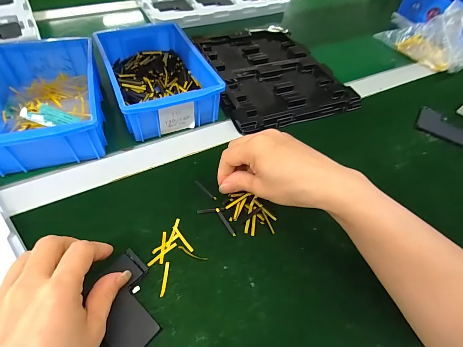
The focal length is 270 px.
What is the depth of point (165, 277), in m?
0.256
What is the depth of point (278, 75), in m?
0.485
